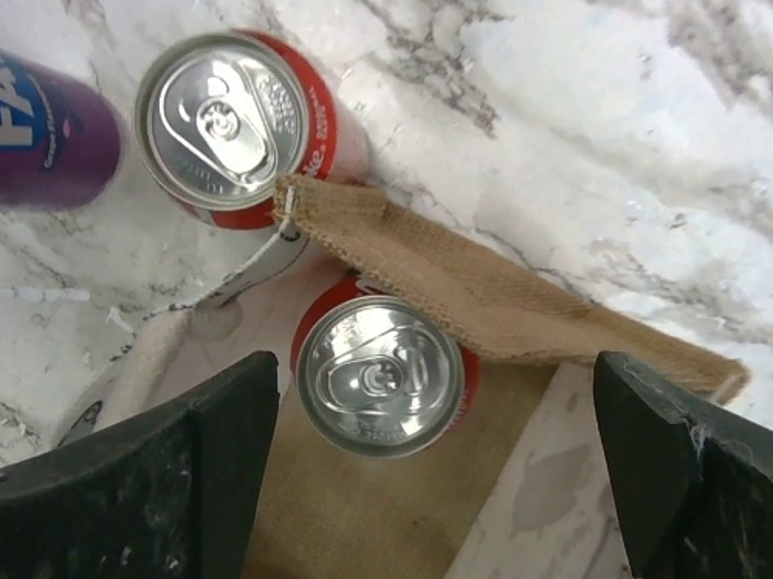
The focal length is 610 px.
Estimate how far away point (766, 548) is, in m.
0.069
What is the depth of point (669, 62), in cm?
30.2
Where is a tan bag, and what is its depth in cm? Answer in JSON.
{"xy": [357, 537], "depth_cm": 31.7}
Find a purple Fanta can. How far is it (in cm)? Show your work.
Position in the image: (44, 137)
Edges: (43, 67), (43, 208)
Apparent span = 208 - 67 = 141 px
Real span ≈ 5.7 cm
Distance from the camera = focal length × real span / apparent span = 610 × 5.7 / 141 = 24.7 cm
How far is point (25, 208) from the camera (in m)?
0.255
